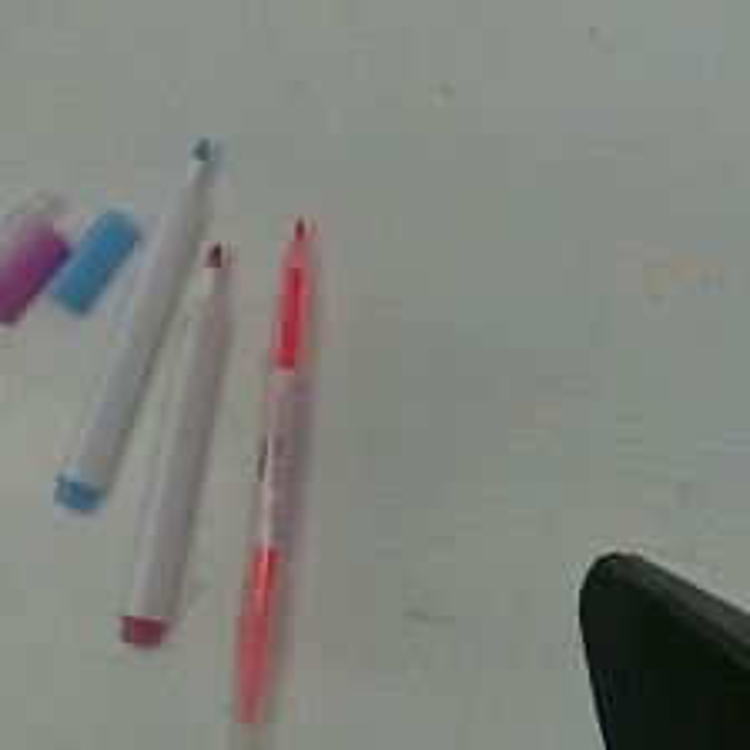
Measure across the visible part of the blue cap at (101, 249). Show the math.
Real span ~ 3.0 cm
Edge pixels: (65, 303), (124, 218)
Span in pixels = sqrt((124 - 65)**2 + (303 - 218)**2) = 103 px
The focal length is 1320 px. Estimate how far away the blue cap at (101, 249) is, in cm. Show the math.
Distance from the camera = focal length * real span / span in pixels = 1320 * 3.0 / 103 = 38.4 cm
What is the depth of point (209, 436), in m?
0.365
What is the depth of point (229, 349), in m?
0.370
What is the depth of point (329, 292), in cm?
36.7
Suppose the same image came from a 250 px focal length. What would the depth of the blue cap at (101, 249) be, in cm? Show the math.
Distance from the camera = focal length * real span / span in pixels = 250 * 3.0 / 103 = 7.3 cm
